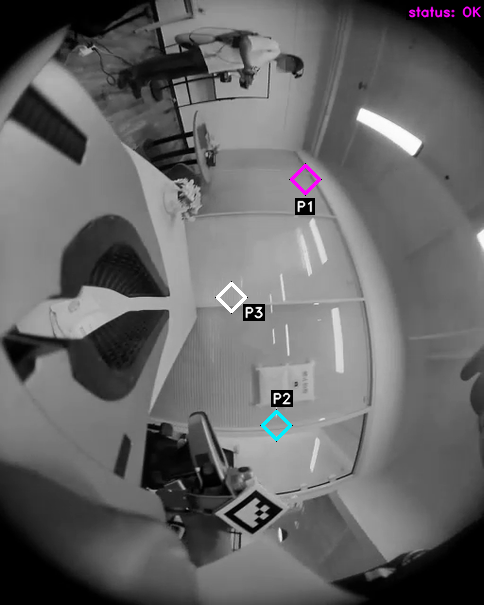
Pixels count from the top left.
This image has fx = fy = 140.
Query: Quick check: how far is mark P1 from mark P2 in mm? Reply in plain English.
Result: Mark P1 and mark P2 are 3370 mm apart.
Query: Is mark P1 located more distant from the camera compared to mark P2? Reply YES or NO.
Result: YES.
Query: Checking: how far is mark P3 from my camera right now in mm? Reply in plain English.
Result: The range from the camera to mark P3 is 1289 mm.
